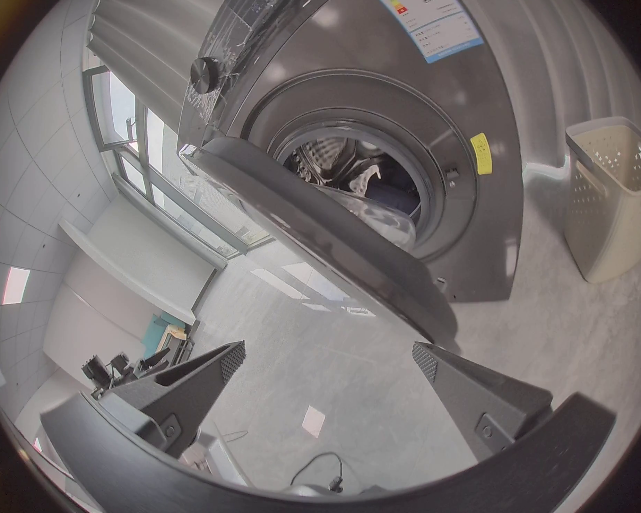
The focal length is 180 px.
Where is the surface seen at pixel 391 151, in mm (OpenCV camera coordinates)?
(94, -139, 209)

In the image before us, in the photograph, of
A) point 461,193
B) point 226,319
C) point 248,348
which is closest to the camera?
point 461,193

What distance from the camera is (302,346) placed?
834mm

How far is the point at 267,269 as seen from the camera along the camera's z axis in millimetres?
1737

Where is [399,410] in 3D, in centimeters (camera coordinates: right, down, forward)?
(22.9, 45.6, 40.4)

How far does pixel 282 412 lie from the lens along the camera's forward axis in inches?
25.61

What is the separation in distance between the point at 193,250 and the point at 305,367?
3.148m

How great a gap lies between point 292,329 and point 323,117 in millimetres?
975

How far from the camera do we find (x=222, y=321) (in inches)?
71.88

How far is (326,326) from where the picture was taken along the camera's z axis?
0.813m

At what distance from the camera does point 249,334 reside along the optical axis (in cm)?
125.5

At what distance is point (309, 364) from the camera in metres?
0.737

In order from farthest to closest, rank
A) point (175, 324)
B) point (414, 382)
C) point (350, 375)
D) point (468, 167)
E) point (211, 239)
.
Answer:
point (211, 239)
point (175, 324)
point (350, 375)
point (414, 382)
point (468, 167)

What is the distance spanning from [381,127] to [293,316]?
101.2 cm

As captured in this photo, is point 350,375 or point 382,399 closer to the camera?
point 382,399

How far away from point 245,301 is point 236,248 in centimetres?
122.5

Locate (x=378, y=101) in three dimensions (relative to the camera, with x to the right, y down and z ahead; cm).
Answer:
(6.7, -18.0, 16.2)

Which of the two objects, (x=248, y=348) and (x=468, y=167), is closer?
(x=468, y=167)

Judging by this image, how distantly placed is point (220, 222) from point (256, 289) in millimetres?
1377

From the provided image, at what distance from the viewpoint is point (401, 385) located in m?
0.450

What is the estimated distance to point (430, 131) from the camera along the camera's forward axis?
0.167 m

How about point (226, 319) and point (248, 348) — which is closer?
point (248, 348)

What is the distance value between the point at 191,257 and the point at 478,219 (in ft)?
12.111
